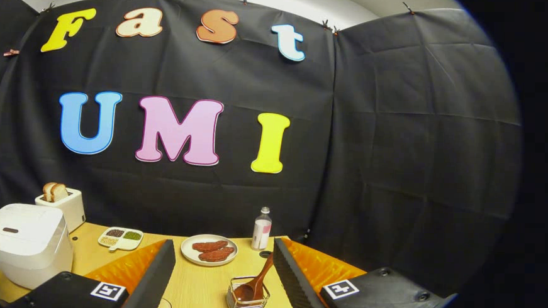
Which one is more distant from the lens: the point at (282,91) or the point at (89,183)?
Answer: the point at (282,91)
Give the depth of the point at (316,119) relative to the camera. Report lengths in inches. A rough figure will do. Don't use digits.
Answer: forty-four inches
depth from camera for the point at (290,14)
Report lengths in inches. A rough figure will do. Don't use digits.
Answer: forty-one inches
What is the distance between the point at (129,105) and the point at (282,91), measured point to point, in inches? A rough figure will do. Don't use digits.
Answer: twenty-nine inches
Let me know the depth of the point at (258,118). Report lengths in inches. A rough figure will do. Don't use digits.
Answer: thirty-seven inches
